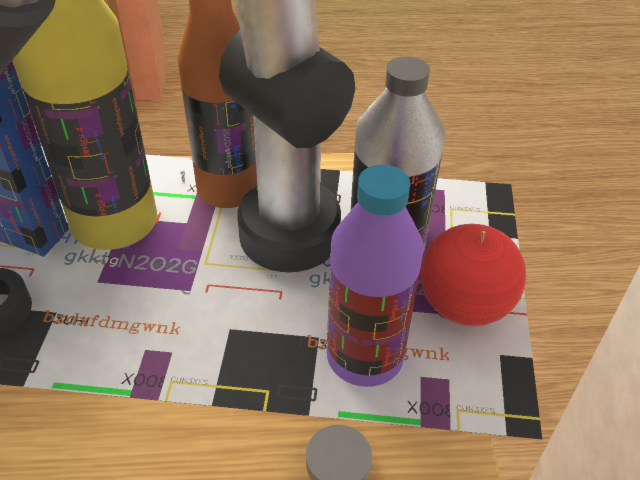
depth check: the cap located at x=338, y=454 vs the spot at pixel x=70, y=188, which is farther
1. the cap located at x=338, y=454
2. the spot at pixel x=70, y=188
2.
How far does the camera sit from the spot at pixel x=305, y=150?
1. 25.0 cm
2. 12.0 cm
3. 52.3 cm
3.
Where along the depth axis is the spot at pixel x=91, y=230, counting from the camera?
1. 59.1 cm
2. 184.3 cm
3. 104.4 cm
1.
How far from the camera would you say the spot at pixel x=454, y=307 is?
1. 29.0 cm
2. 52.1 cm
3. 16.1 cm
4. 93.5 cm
2.
